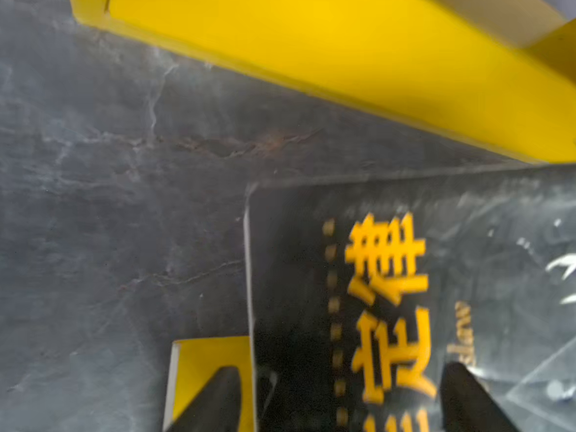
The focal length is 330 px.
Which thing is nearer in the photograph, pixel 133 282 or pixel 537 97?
pixel 133 282

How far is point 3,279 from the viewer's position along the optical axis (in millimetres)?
146

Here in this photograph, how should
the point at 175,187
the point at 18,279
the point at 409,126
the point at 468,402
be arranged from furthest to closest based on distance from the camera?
the point at 409,126 → the point at 175,187 → the point at 18,279 → the point at 468,402

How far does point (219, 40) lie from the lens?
0.590ft

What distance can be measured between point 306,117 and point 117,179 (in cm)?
10.8

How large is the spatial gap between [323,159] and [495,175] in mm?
121

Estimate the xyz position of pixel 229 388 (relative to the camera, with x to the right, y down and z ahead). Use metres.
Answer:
(-0.014, 0.041, 0.091)

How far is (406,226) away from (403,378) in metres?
0.04

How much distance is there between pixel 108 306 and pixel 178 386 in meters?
0.05

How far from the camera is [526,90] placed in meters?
0.31

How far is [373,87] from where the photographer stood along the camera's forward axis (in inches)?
8.68

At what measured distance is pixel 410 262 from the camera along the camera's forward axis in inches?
3.71

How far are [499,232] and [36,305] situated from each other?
0.17 metres

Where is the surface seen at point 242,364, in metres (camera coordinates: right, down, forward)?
(-0.016, 0.053, 0.134)

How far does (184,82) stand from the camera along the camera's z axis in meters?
0.18

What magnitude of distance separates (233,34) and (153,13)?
0.127 ft

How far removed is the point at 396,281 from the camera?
94 millimetres

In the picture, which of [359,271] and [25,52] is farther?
[25,52]

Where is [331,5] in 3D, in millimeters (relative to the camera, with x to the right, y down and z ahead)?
(30, -132, 213)

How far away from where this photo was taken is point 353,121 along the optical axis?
22.3 centimetres

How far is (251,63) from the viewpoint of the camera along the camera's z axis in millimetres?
187

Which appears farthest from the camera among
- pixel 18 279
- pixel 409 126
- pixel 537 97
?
pixel 537 97

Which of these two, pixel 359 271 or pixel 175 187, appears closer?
pixel 359 271
